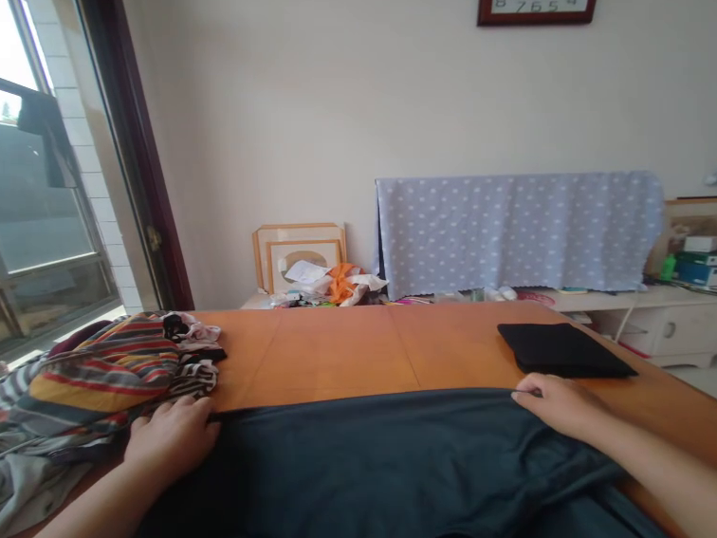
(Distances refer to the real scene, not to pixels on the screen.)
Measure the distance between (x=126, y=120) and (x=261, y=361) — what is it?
1.298 metres

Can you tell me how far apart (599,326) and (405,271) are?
4.336 ft

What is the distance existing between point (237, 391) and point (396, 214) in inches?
42.03

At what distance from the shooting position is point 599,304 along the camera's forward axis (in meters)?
1.568

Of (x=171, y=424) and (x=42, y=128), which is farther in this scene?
(x=42, y=128)

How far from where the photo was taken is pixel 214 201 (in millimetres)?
1549

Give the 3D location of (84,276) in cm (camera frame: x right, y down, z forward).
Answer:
(-162.9, 5.6, 174.8)

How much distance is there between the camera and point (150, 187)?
3.955 ft

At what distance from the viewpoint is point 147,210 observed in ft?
4.038

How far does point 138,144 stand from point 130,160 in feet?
0.290

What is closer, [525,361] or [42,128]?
[525,361]

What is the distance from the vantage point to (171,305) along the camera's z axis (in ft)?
4.902

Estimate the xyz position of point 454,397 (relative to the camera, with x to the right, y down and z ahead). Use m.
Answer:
(0.151, 0.270, 0.515)

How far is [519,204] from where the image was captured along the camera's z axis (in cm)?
138.6

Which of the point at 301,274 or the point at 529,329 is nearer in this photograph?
the point at 529,329

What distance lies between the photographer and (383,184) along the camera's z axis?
1.255 meters

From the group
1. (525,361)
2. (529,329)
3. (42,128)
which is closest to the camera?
(525,361)

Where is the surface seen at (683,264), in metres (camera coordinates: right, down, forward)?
(1.777, -0.040, 1.737)

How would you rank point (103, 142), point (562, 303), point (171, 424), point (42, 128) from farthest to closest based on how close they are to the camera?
point (42, 128), point (562, 303), point (103, 142), point (171, 424)

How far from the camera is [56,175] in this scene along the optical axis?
1.940 metres

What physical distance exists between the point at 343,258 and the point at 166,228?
0.864 metres

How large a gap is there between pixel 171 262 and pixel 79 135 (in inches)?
30.15

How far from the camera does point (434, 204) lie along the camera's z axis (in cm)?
134.2
